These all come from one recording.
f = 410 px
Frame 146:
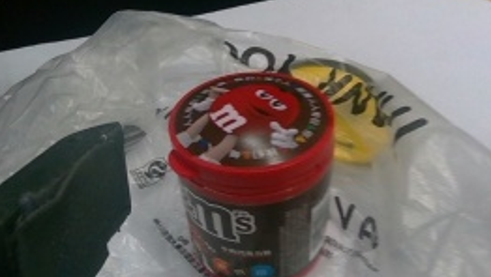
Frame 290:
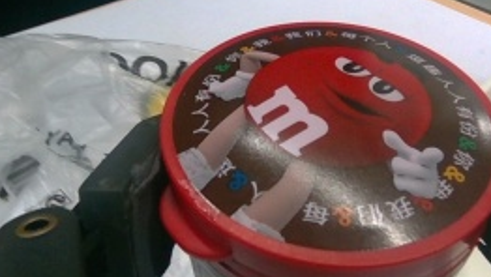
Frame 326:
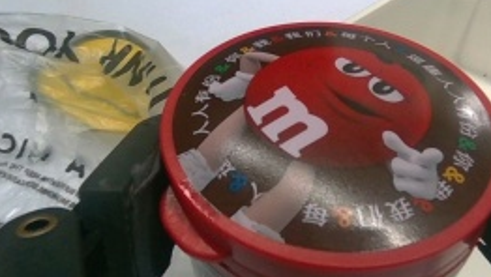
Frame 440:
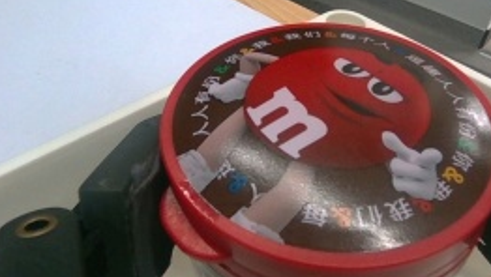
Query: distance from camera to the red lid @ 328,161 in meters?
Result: 0.057 m
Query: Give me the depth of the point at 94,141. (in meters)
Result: 0.115 m
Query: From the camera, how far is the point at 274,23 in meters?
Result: 0.306 m
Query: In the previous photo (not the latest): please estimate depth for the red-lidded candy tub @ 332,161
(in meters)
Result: 0.057 m
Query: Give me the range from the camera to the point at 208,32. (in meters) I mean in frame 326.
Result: 0.340 m
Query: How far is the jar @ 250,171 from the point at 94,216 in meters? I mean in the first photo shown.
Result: 0.069 m
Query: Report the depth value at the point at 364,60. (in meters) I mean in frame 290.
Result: 0.073 m
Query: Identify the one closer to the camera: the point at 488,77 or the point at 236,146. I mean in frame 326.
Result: the point at 236,146
